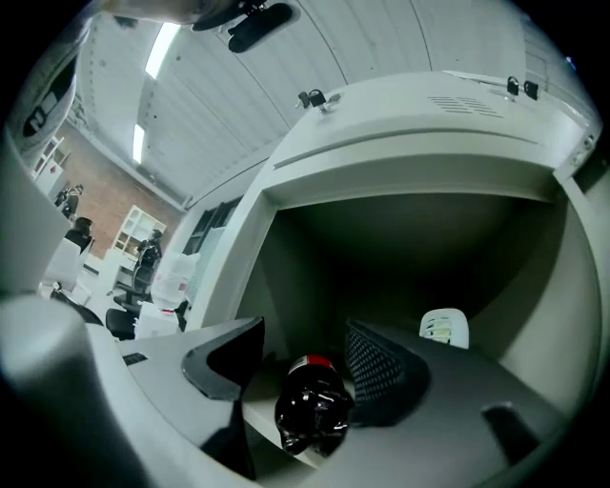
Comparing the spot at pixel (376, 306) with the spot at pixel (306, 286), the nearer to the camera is the spot at pixel (306, 286).
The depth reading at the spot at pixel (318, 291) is 301 mm.
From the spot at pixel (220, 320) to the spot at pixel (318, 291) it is 227 mm.
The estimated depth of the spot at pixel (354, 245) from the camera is 242 mm.
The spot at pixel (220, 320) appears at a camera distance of 100 mm.
